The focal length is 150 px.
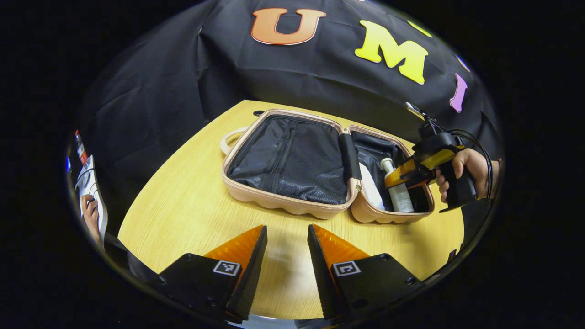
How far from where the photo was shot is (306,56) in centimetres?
38.9

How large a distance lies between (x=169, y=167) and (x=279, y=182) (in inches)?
9.81

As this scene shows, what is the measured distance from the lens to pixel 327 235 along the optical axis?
11.7 cm

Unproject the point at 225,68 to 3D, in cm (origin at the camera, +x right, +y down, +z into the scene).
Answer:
(-27.8, -46.5, 42.5)

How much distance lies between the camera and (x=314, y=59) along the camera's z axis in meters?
0.393

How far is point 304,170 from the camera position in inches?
9.55

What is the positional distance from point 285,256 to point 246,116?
451 mm

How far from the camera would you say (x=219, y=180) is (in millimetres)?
242

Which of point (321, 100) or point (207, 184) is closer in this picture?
point (207, 184)

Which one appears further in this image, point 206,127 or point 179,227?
point 206,127

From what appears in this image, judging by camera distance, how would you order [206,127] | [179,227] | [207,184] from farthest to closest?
[206,127] > [207,184] > [179,227]

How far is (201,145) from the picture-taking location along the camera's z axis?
298 millimetres

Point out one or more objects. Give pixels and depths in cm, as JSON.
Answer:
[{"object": "white tube", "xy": [371, 188], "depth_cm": 25.9}, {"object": "beige handle", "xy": [223, 141], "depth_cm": 27.2}, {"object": "suitcase", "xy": [292, 208], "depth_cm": 20.3}, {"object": "white pump bottle", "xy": [397, 189], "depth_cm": 26.2}]

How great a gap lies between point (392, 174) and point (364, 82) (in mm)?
422

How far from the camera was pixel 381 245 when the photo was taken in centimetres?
19.2

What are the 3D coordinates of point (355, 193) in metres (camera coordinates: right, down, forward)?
(0.097, 0.048, 0.202)

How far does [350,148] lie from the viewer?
0.950ft

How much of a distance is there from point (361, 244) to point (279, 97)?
0.615m
